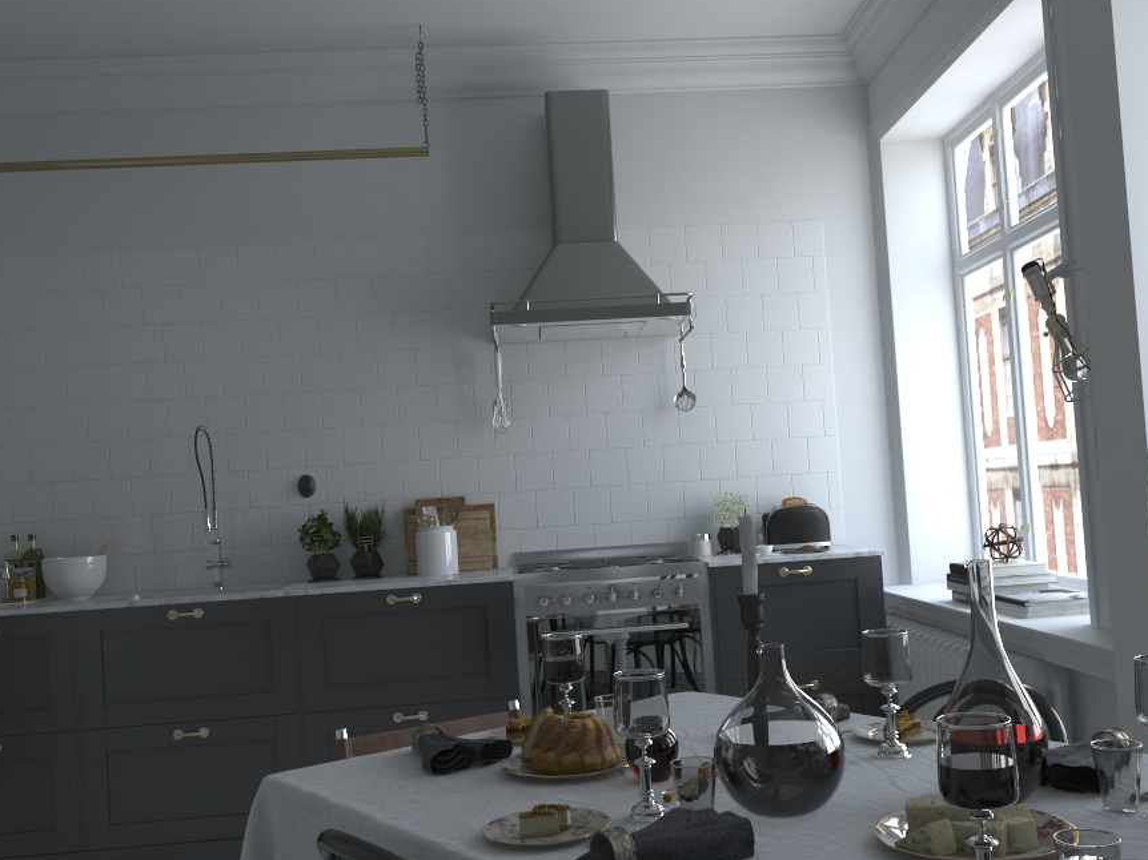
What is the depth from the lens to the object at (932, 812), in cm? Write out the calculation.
Opposite edges: (906, 823), (968, 810)
Actual size across the line of sight ~ 8.3 cm
Size in pixels = sqrt((968 - 906)**2 + (823 - 810)**2) = 63 px
Focal length ~ 1180 px
Distance from the camera = focal length * actual size / size in pixels = 1180 * 8.3 / 63 = 155.5 cm
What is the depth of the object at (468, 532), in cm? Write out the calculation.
Opposite edges: (404, 537), (497, 536)
Actual size across the line of sight ~ 41.2 cm
Size in pixels = sqrt((497 - 404)**2 + (537 - 536)**2) = 93 px
Distance from the camera = focal length * actual size / size in pixels = 1180 * 41.2 / 93 = 522.8 cm
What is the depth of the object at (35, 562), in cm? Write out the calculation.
Opposite edges: (29, 533), (34, 598)
Actual size across the line of sight ~ 27.8 cm
Size in pixels = sqrt((34 - 29)**2 + (598 - 533)**2) = 65 px
Distance from the camera = focal length * actual size / size in pixels = 1180 * 27.8 / 65 = 504.7 cm
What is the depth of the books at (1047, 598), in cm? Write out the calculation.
Opposite edges: (996, 600), (1088, 595)
Actual size across the line of sight ~ 31.3 cm
Size in pixels = sqrt((1088 - 996)**2 + (600 - 595)**2) = 92 px
Distance from the camera = focal length * actual size / size in pixels = 1180 * 31.3 / 92 = 401.5 cm
